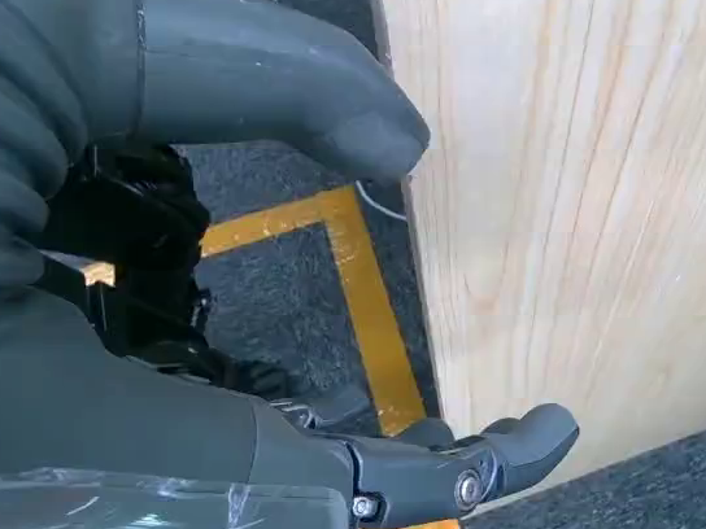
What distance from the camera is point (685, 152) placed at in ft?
0.680

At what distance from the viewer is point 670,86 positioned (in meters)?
0.178

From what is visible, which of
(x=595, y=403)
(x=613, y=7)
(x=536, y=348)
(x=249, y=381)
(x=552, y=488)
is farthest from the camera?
(x=249, y=381)

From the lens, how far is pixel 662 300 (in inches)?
12.17

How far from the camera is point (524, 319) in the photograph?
28.5 centimetres

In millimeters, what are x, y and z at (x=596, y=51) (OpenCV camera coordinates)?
(73, -64, 161)

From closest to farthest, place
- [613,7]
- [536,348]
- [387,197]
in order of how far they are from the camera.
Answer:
[613,7] → [536,348] → [387,197]

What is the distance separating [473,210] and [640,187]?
76mm

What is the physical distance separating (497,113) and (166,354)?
0.802 feet

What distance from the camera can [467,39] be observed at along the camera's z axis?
0.149 metres

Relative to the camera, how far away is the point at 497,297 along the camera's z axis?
261mm

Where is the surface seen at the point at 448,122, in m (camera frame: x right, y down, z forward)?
(0.029, -0.043, 0.170)

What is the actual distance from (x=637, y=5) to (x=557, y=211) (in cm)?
8.5

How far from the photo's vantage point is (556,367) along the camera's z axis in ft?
1.141

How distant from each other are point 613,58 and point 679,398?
0.441 m

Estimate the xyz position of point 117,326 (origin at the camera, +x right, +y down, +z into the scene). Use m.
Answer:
(-0.126, 0.034, 0.323)

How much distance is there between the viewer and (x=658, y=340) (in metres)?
0.357

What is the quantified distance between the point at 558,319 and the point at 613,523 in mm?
452

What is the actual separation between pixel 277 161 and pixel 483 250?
2.766ft

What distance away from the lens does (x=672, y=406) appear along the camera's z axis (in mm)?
507

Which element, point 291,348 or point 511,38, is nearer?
point 511,38

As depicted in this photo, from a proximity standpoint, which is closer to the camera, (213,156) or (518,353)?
(518,353)

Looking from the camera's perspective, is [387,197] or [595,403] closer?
[595,403]
